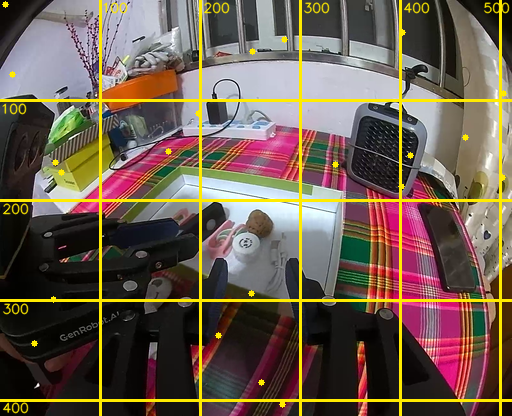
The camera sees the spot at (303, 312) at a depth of 7.7 centimeters.
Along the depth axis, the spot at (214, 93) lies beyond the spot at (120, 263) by 36.1 centimeters.
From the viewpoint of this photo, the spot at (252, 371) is 11.9 centimeters away.
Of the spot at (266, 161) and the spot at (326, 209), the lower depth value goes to the spot at (326, 209).
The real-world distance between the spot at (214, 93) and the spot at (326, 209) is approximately 42.6 centimeters.
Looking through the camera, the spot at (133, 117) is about 45.3 centimeters away.
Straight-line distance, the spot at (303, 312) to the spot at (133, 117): 63.2 centimeters.
